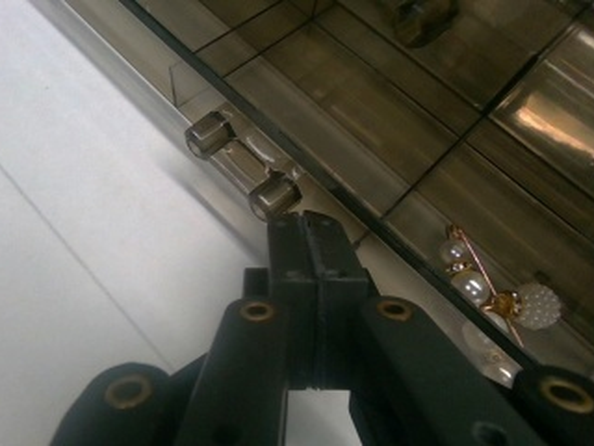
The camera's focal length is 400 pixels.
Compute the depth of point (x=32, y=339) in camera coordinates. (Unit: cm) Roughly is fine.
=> approximately 10 centimeters
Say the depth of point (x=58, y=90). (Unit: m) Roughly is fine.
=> approximately 0.13 meters
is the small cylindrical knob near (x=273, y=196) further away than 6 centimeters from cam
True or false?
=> true
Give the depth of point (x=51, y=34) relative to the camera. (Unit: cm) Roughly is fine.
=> approximately 14 centimeters
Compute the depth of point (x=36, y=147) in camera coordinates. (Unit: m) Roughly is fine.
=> approximately 0.12 meters
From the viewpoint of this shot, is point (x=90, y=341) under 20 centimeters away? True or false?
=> true
